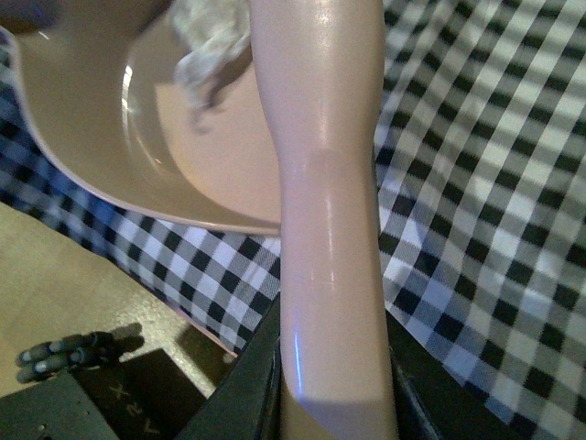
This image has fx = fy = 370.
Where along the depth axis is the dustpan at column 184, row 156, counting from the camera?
The camera is 20.5 centimeters from the dustpan at column 184, row 156.
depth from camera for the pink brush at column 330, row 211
Its depth is about 8.1 centimeters.
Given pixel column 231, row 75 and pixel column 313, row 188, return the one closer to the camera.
The closer one is pixel column 313, row 188.
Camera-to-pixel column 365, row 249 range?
Approximately 7.9 centimeters.
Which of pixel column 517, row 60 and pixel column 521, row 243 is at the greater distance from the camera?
My answer is pixel column 517, row 60.
